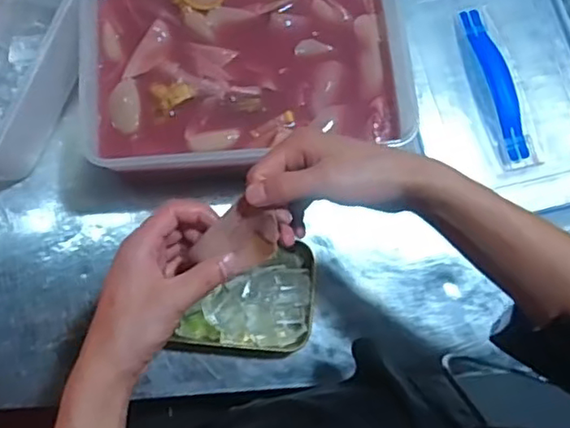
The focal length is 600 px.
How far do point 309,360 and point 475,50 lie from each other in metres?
0.389

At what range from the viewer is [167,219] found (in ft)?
1.423

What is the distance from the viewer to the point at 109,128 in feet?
1.862

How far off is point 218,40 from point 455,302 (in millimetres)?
366

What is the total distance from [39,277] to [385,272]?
36.1 cm

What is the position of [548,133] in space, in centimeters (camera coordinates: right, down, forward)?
(29.2, -9.2, 67.4)

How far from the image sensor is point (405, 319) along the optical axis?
64.6 cm

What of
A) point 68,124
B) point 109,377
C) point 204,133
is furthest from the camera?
point 68,124

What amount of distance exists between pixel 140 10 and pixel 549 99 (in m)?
0.464

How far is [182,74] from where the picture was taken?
1.912 ft

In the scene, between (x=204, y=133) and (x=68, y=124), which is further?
(x=68, y=124)

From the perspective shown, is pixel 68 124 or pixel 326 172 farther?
pixel 68 124

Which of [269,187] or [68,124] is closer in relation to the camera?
[269,187]

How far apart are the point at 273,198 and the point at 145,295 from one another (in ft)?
0.356

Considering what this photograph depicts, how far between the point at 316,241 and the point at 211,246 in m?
0.223

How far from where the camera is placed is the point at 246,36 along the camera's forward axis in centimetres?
59.2

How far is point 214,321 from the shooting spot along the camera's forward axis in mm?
600

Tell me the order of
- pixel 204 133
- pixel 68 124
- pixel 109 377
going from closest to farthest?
pixel 109 377
pixel 204 133
pixel 68 124

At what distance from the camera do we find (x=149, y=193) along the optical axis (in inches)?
25.98

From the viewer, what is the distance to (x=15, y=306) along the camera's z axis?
616 millimetres

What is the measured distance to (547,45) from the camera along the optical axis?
2.267 ft

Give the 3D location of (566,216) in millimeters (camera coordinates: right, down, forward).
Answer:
(309, 0, 678)

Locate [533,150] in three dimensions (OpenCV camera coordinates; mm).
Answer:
(272, -72, 668)
